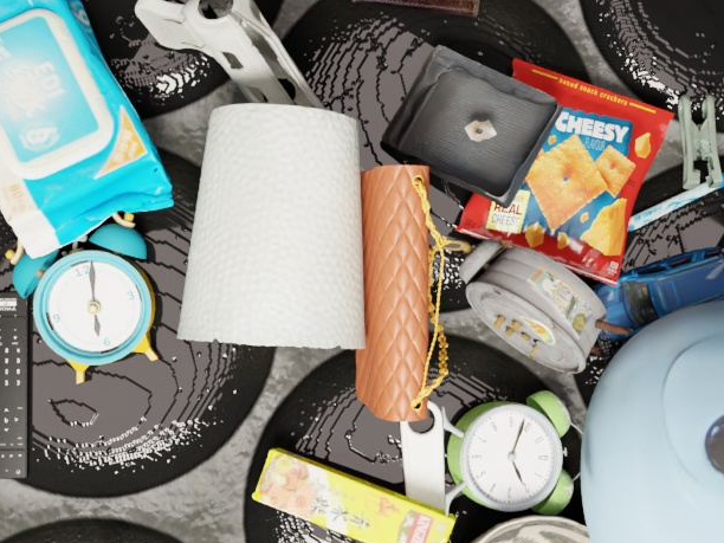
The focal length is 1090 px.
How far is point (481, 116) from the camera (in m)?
0.808
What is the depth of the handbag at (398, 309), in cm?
77.8
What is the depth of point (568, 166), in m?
0.814
